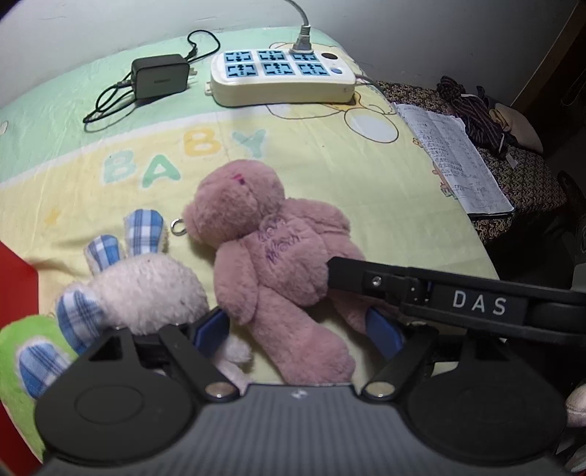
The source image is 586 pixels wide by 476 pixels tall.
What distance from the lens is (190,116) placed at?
250 mm

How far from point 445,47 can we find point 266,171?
0.729m

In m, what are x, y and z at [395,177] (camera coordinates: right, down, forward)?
(0.094, -0.066, 0.256)

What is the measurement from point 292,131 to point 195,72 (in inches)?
6.12

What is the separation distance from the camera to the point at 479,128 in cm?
54.0

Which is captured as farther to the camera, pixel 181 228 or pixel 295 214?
pixel 181 228

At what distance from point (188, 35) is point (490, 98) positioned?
92.9cm

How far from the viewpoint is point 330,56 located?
295mm

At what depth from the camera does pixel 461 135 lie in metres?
0.536

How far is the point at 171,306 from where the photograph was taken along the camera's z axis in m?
0.108

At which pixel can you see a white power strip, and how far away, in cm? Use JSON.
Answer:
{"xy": [282, 78], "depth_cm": 25.3}

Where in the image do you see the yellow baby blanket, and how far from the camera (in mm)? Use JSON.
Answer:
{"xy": [330, 175], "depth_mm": 241}

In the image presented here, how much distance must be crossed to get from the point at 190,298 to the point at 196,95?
0.856ft

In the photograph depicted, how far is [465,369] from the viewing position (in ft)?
0.202

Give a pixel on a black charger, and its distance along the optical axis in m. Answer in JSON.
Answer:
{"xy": [159, 76], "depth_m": 0.232}

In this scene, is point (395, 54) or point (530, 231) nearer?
point (395, 54)

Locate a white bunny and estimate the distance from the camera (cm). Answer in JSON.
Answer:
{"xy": [147, 289], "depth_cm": 10.4}

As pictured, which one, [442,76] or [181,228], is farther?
[442,76]

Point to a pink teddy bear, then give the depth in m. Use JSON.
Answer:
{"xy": [278, 256], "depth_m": 0.152}

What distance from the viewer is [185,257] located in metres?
0.183

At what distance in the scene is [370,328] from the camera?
0.446 feet

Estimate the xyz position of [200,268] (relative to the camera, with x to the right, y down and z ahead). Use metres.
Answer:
(-0.071, 0.018, 0.181)

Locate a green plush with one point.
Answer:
(15,341)
